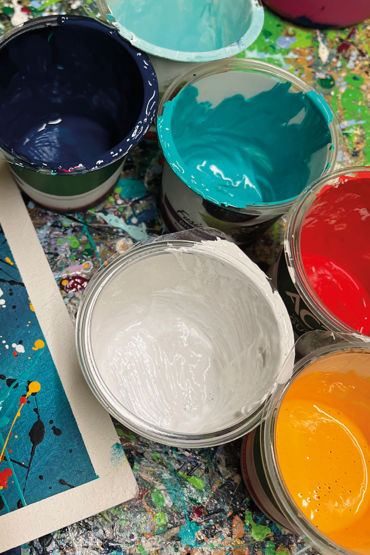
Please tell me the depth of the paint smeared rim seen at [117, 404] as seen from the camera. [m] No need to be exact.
0.27 meters.
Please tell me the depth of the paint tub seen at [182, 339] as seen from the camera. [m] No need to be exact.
0.34 meters.
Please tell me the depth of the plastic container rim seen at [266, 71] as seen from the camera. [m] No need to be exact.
0.34 meters.
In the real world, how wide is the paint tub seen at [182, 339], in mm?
109 millimeters.
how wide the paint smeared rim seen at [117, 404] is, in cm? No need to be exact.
10 centimeters.
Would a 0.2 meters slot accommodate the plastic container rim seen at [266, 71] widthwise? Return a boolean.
True
